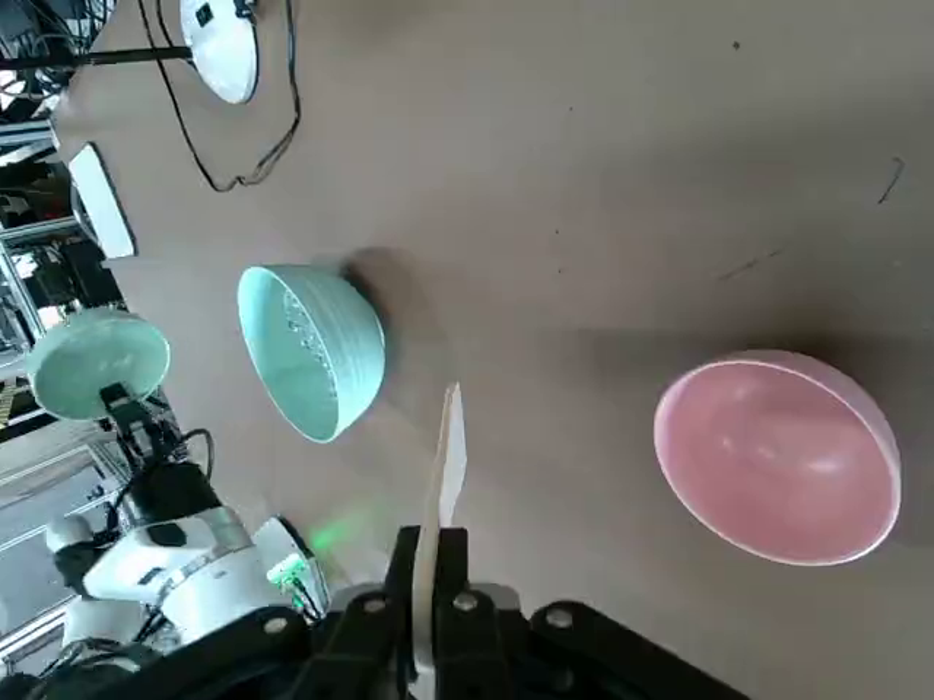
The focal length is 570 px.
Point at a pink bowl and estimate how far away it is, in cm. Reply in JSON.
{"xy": [777, 448], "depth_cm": 32.8}
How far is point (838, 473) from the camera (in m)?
0.303
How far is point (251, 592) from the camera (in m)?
0.481
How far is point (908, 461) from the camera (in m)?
0.292
